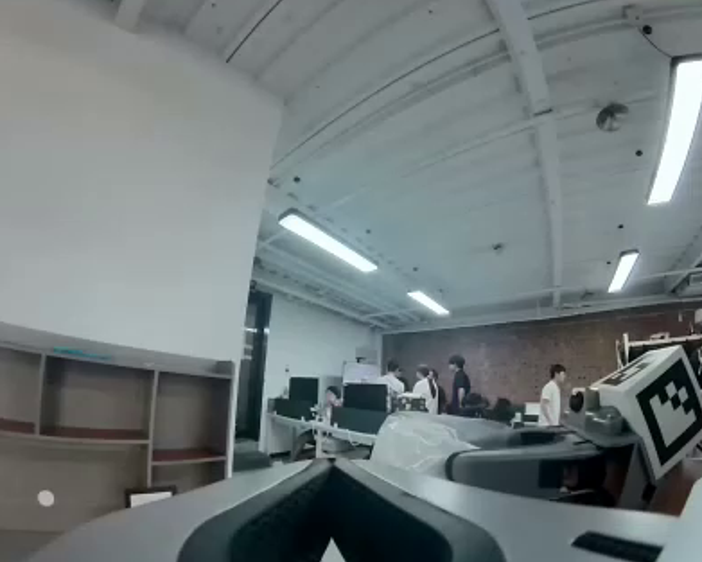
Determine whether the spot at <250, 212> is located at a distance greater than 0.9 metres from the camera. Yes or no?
yes

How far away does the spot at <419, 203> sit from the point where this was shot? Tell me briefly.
Depth: 2.56 metres.

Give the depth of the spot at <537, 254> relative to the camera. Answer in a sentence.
Its depth is about 3.24 metres.

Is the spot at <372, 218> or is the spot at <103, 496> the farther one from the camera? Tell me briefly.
The spot at <372, 218>, by depth.

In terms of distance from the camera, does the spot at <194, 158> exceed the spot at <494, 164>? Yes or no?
no

